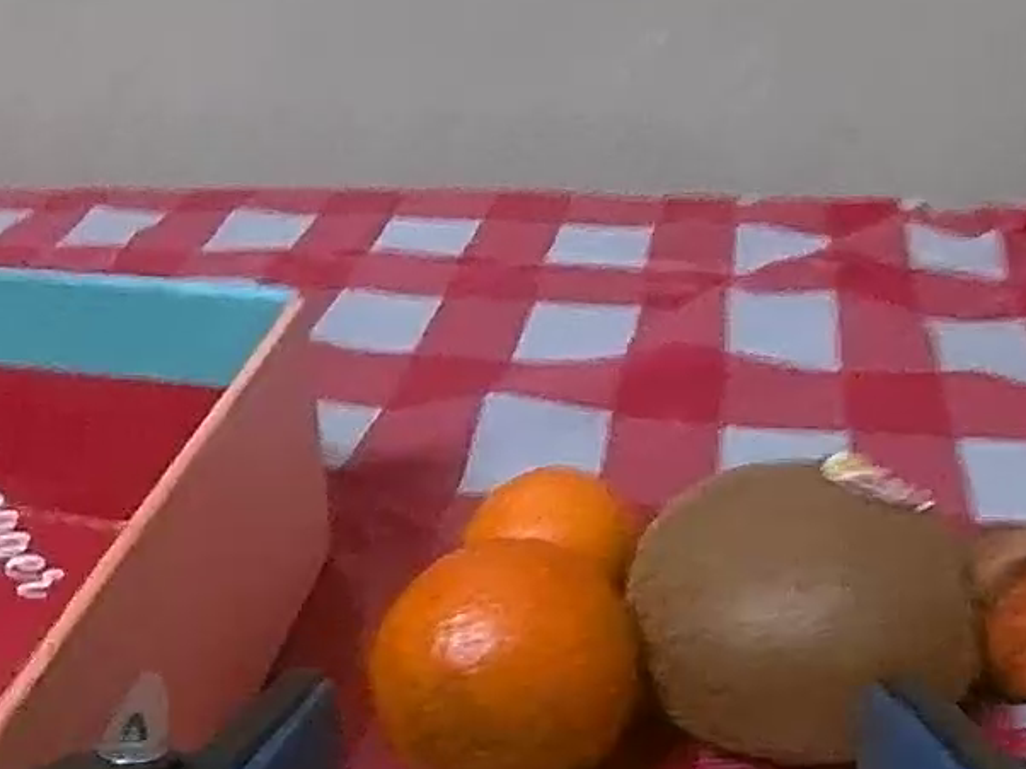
Claim one: the orange at 510,647 sits left of the kiwi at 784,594. Claim two: the orange at 510,647 sits right of the kiwi. Which claim is true, the first claim or the second claim?
(A) the second claim
(B) the first claim
=> (B) the first claim
If the orange at 510,647 and the kiwi swapped places, which one would move rightward in the picture, the kiwi or the orange at 510,647?
(A) the orange
(B) the kiwi
=> (A) the orange
